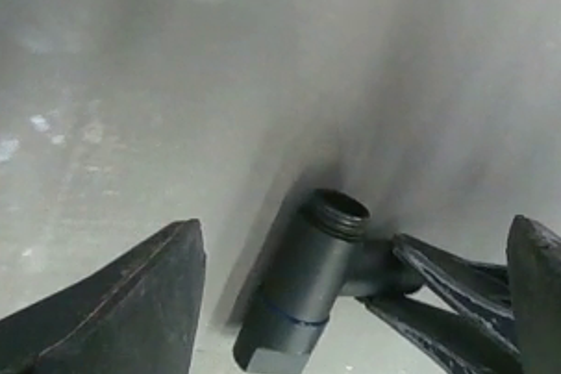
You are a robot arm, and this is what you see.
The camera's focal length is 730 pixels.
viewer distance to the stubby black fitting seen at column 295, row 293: 23 cm
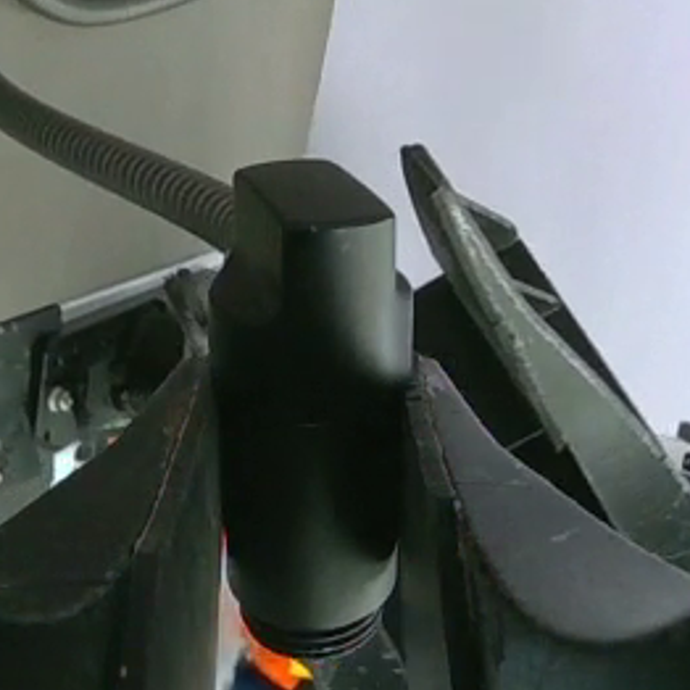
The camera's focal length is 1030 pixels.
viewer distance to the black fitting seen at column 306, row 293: 11 cm
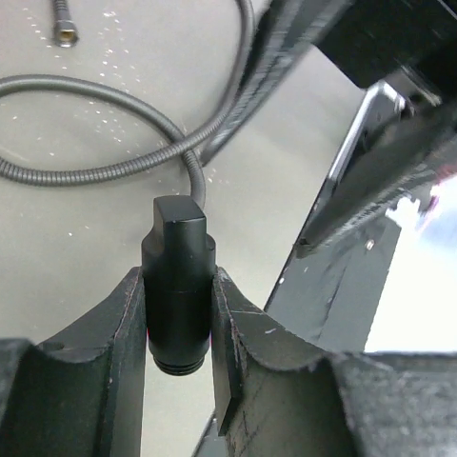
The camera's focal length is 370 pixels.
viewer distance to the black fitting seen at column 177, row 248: 11 cm
